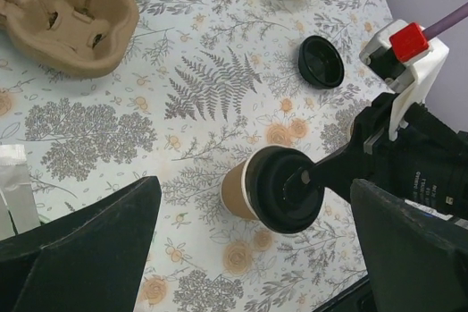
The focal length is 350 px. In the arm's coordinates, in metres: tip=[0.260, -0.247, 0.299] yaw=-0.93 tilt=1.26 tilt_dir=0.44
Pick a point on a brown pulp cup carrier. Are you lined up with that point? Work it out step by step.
Brown pulp cup carrier: at (66, 15)
Where the gripper would land, going straight down: (122, 230)
Offset right in the image: about -0.090 m
Offset up in the image: about 0.216 m
Image right, in the arm's axes = (cos(yaw), sin(yaw)) = (cos(-0.93), sin(-0.93)) = (0.598, -0.802)
Image up, in the arm's axes = (-sin(yaw), cos(yaw)) = (0.802, 0.598)
Move = offset right * image right + offset up * image up = -0.090 * (0.598, -0.802) + 0.216 * (0.802, 0.598) = (0.119, 0.201) m
New position = tip + move = (0.260, -0.247) + (0.119, 0.201) = (0.379, -0.046) m
Length of the move = sqrt(0.119^2 + 0.201^2) = 0.234 m
Lined up (within 0.02 m)? 0.234 >= 0.02, so no
